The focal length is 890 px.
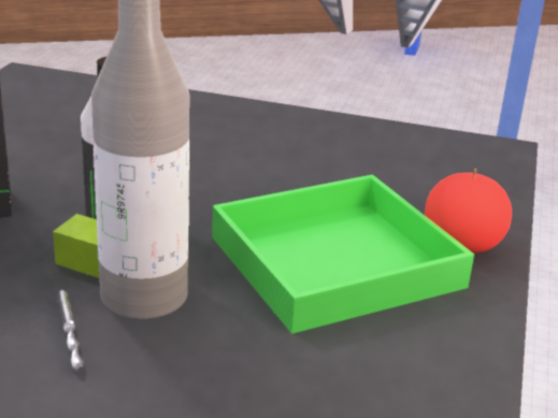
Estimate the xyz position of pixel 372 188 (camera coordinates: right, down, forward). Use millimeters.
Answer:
(95, -21, 917)

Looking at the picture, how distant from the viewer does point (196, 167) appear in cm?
99.3

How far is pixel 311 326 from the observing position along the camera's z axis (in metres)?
0.745

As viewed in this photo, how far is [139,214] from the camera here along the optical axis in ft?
2.276

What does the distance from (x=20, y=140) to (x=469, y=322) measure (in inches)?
22.04

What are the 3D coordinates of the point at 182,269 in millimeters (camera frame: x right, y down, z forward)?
(-81, 50, 746)

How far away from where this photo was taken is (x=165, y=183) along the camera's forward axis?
68.8 cm

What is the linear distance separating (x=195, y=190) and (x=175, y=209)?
0.237 m

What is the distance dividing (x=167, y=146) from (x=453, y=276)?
0.945ft

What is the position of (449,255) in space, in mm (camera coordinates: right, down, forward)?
(154, 42, 820)

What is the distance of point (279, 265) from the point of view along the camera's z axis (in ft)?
2.693

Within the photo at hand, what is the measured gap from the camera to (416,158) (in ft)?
3.424

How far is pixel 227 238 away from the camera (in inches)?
32.60

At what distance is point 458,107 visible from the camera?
9.253ft

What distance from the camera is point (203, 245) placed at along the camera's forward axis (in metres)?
0.849
